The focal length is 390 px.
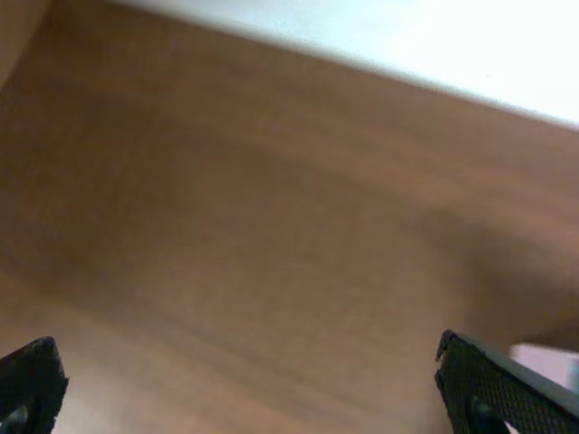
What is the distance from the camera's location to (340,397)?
0.422 m

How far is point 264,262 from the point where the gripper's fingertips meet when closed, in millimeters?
365

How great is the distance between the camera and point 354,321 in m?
0.438

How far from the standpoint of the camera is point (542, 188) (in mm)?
461

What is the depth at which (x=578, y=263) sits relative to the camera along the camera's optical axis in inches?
17.37

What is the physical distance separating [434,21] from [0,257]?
1.948 ft

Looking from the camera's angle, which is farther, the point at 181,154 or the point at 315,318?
the point at 181,154

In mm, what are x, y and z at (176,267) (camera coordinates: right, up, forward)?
(-136, -60, 462)

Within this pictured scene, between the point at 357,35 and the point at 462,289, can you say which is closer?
the point at 462,289

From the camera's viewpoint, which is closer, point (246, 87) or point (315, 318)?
point (315, 318)

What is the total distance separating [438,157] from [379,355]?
0.237 meters

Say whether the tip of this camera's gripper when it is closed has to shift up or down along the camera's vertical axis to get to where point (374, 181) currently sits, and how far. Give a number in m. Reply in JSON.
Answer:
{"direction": "up", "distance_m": 0.076}

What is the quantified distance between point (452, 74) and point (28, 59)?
590 millimetres

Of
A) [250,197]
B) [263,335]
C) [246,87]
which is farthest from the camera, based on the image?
[246,87]

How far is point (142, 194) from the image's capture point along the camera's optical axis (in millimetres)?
486

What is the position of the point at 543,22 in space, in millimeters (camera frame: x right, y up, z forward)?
(236, 182, 385)

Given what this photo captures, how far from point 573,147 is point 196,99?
45.5cm

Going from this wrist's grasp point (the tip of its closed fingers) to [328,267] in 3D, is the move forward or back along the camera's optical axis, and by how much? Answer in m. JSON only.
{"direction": "forward", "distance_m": 0.358}

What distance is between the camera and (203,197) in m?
0.480

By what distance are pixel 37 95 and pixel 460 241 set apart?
0.590m

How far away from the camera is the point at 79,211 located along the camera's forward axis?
485 mm

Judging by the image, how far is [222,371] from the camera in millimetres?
433

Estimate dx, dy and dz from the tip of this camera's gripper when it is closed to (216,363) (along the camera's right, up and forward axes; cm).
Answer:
(-7.4, -13.2, 34.1)

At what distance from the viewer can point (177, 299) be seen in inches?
17.86

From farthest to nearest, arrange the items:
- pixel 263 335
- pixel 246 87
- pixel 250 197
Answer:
pixel 246 87, pixel 250 197, pixel 263 335

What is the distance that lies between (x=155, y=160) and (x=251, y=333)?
24.9 centimetres

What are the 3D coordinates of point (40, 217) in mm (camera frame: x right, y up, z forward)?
(-328, -1, 487)
